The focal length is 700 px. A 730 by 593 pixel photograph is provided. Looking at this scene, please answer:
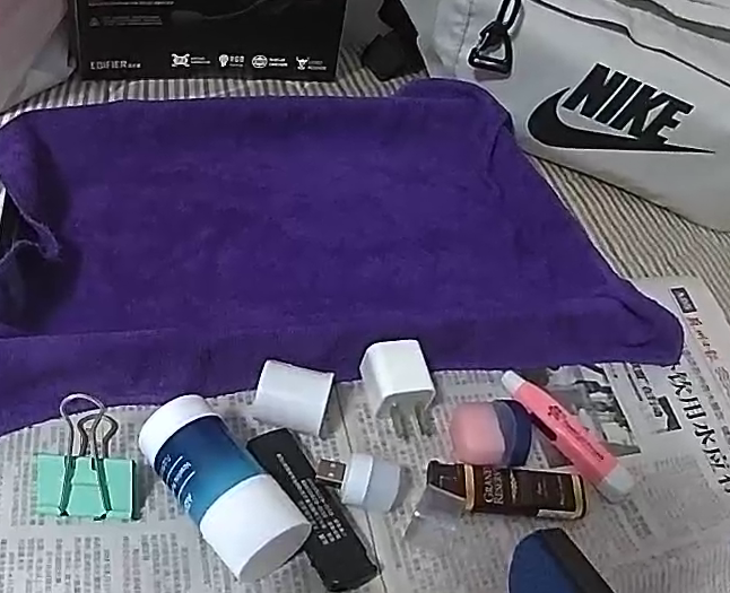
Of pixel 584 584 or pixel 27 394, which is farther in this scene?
pixel 27 394

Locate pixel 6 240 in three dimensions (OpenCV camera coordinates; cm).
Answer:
(-18.2, -3.1, 32.0)

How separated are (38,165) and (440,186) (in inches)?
10.25

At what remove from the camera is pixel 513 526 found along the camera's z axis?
0.981ft

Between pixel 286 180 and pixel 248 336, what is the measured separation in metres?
0.17

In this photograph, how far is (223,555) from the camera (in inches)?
9.55

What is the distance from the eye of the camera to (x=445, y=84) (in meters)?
0.50

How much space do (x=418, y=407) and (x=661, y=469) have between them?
0.14 meters

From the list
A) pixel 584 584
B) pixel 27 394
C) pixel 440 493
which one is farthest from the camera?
pixel 440 493

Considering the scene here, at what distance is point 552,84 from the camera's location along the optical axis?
0.48 meters

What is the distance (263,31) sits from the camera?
513 mm

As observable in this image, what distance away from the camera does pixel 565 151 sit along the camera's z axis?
20.04 inches

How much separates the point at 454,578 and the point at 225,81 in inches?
16.44

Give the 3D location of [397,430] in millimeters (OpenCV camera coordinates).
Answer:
(16, 63, 325)

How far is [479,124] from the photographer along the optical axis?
486mm

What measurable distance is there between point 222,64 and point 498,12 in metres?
0.22

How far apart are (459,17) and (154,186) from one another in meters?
0.26

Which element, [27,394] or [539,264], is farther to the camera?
[539,264]

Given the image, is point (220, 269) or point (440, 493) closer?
point (440, 493)

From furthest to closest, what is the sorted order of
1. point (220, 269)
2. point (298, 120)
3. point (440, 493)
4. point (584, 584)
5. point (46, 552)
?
point (298, 120) → point (220, 269) → point (440, 493) → point (46, 552) → point (584, 584)

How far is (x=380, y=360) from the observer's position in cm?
32.1

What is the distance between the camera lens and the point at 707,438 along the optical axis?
0.36 m

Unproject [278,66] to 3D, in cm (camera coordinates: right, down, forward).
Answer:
(-6.5, -18.8, 54.0)
